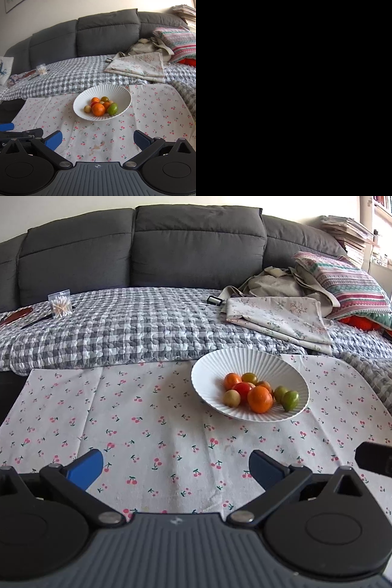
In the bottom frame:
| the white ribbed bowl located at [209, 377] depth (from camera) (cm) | 41.2 |
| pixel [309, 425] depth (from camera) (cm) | 35.9 |
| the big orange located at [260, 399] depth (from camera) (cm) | 33.1 |
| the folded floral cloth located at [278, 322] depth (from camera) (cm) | 56.9 |
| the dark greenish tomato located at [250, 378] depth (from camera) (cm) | 41.3 |
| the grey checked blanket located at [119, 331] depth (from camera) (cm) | 47.9 |
